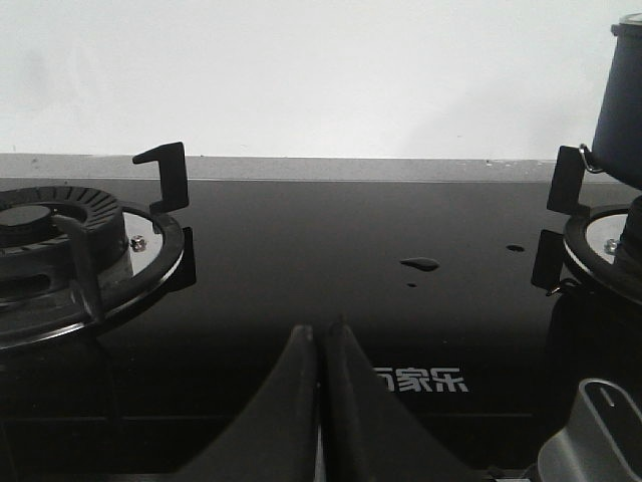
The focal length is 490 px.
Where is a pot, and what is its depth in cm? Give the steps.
Position in the image: (623, 94)
Opposite edges: (615, 24), (615, 178)
Span in pixels = 178 - 24 = 154 px
Physical span ≈ 9.0 cm
Depth = focal length * physical span / span in pixels = 490 * 9.0 / 154 = 28.6 cm
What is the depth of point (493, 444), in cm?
19.4
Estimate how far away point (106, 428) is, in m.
0.202
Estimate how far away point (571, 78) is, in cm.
53.8
